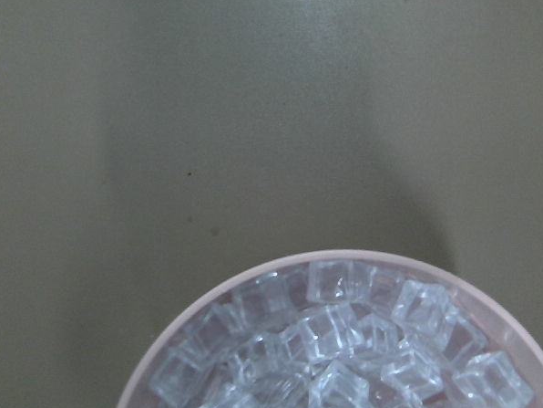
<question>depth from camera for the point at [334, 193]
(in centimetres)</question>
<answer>I'd say 26.8 centimetres.</answer>
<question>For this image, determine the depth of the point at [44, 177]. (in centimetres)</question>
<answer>That's 26.9 centimetres.</answer>
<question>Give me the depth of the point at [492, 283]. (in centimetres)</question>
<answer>I'd say 27.0 centimetres.</answer>
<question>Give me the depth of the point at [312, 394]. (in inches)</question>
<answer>Roughly 8.5 inches from the viewpoint.</answer>
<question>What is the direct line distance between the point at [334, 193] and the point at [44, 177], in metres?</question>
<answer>It comes to 0.186 metres.</answer>
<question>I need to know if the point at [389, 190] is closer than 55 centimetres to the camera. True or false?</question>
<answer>True.</answer>
